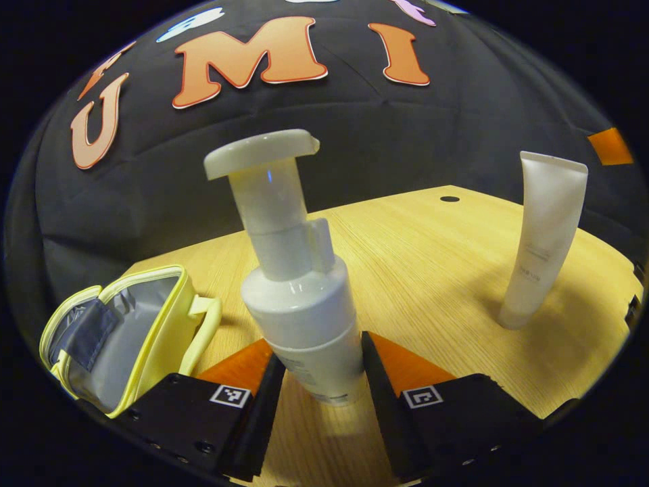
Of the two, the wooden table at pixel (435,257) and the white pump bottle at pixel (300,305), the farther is the wooden table.
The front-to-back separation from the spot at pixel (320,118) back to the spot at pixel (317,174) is 3.6 inches.
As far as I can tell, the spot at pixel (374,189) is 23.7 inches from the camera.
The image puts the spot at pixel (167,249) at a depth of 22.0 inches.
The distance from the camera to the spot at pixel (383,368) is 3.4 inches.
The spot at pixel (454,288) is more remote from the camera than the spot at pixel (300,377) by 5.0 inches.
